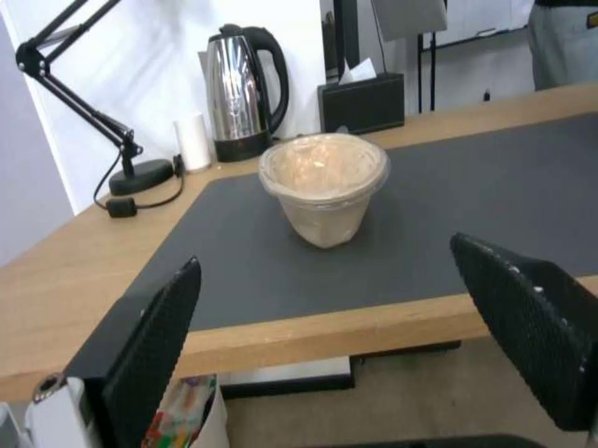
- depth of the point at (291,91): 831 millimetres
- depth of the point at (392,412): 1122 millimetres
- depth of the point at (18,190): 785 millimetres
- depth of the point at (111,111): 856 millimetres
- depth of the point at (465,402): 1112 millimetres
